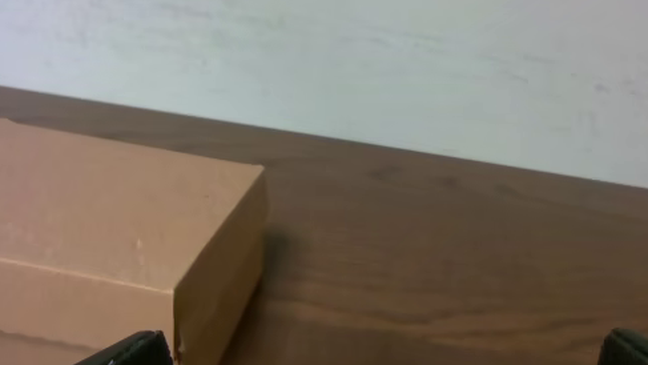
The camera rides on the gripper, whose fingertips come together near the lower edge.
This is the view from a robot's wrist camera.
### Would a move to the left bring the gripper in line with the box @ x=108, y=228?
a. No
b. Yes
b.

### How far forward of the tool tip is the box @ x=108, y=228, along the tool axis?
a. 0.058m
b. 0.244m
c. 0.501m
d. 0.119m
d.

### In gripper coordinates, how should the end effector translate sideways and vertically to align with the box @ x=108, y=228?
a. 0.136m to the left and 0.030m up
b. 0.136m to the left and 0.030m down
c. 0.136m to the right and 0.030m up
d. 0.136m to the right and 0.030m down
b.

